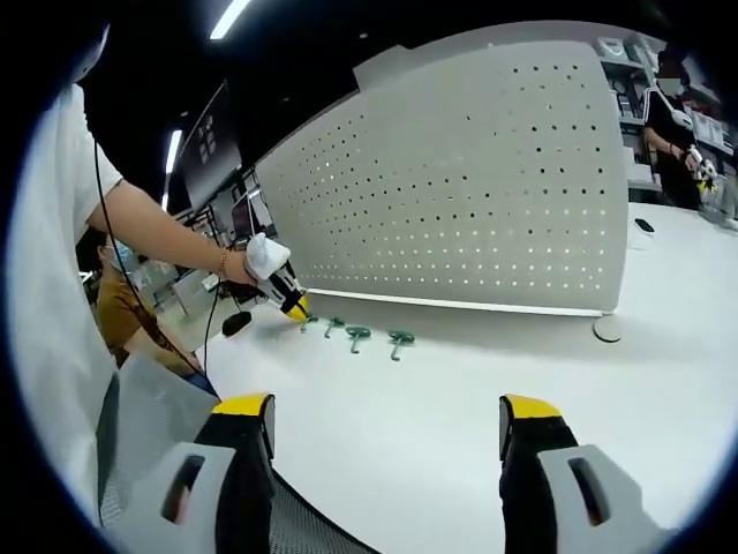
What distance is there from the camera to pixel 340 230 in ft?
1.522

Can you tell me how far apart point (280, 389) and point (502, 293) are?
0.367 meters

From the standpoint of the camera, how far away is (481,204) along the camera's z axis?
11.37 inches

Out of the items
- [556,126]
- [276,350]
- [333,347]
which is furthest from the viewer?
[276,350]

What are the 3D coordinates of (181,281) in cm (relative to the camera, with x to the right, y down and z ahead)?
(-348.7, -5.1, 317.4)

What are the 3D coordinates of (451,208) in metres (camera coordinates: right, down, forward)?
(0.095, -0.104, 0.316)

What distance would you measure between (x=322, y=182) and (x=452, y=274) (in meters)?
0.289

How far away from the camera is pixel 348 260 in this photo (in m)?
0.490

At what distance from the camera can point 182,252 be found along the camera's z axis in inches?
12.45

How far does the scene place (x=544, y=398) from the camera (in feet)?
0.636

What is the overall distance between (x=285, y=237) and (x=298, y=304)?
0.206 m

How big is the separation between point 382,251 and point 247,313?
1.435 feet

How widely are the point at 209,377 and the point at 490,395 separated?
1.684 ft

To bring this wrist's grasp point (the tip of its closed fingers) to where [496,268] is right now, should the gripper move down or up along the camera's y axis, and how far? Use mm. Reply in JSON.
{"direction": "up", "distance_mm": 78}

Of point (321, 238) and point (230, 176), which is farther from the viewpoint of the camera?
point (230, 176)

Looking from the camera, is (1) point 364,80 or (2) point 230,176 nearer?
(2) point 230,176

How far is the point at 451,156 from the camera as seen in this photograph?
277 millimetres

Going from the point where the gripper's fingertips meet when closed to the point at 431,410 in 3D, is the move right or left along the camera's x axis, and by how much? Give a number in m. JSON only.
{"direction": "right", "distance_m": 0.042}

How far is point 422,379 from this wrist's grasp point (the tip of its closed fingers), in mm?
171

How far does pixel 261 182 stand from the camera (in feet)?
1.763

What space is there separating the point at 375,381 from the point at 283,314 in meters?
0.362

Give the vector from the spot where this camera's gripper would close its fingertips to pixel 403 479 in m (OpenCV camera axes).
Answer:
(0.008, 0.125, 0.043)

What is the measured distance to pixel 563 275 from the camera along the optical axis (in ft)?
0.865

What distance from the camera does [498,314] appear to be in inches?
13.51

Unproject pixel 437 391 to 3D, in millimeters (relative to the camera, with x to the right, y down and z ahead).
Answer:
(64, 125, 258)

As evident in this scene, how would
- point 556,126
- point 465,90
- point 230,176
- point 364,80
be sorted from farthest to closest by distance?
point 364,80 → point 230,176 → point 465,90 → point 556,126

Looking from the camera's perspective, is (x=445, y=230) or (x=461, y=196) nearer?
(x=461, y=196)
